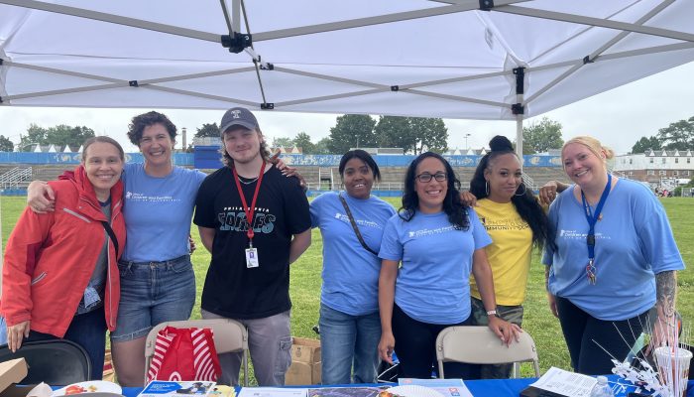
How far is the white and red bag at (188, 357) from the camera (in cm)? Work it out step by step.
Endpoints: (147, 368), (220, 368)
Real size ≈ 29.8 cm
Size in the image = 220 - 147 = 73 px
Focal length ≈ 450 px
Depth = focal length · real size / size in the image = 450 · 29.8 / 73 = 183.7 cm
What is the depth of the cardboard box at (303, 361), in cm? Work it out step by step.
Endpoints: (303, 337), (303, 385)
Real size ≈ 32.8 cm
Size in the image = 385 - 337 = 48 px
Depth = focal length · real size / size in the image = 450 · 32.8 / 48 = 307.5 cm
